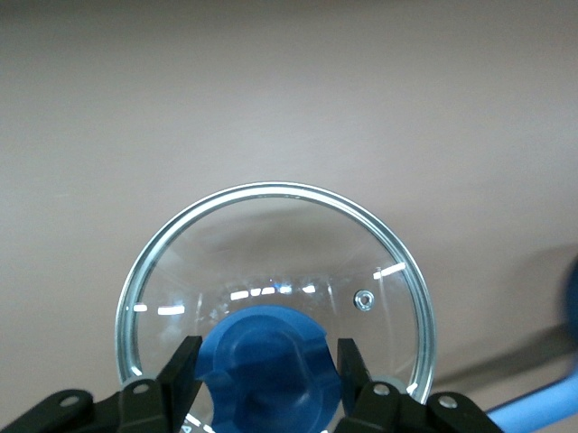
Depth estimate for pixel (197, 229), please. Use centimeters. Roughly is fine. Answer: 29 centimeters
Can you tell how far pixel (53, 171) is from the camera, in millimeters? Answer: 360 millimeters
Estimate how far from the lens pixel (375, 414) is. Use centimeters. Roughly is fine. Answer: 10 centimeters
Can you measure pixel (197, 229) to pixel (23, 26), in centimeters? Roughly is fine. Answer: 29 centimeters
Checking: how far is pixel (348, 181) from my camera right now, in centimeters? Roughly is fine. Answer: 37 centimeters
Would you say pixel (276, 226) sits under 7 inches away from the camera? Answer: no
